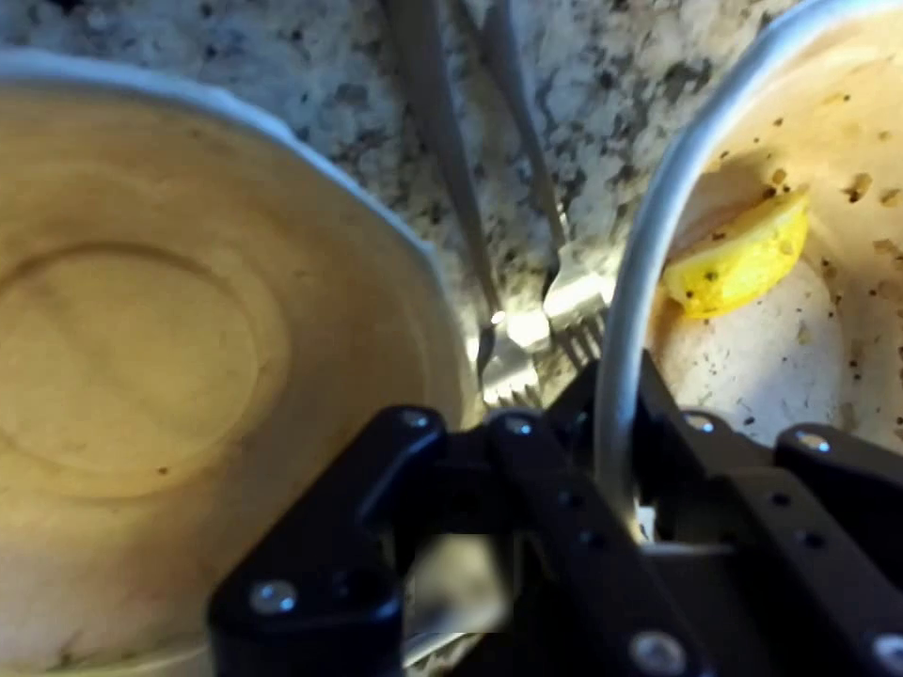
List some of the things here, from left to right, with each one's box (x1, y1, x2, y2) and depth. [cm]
silver metal fork: [381, 0, 542, 408]; 29.3 cm
silver metal fork: [459, 0, 609, 369]; 29.0 cm

